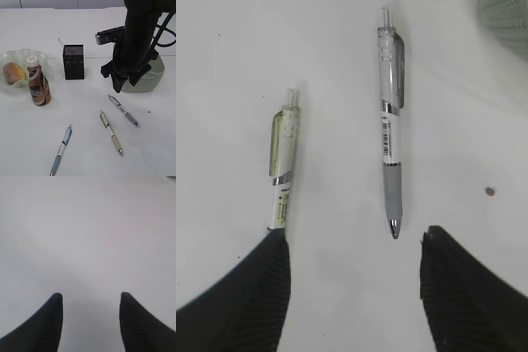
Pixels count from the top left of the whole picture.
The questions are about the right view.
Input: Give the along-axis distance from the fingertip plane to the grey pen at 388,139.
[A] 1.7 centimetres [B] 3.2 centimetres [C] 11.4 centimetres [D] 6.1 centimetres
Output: C
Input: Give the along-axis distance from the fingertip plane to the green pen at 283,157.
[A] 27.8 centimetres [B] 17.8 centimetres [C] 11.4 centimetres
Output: C
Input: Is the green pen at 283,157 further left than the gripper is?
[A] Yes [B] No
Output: A
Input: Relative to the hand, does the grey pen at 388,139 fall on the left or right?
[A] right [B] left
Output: A
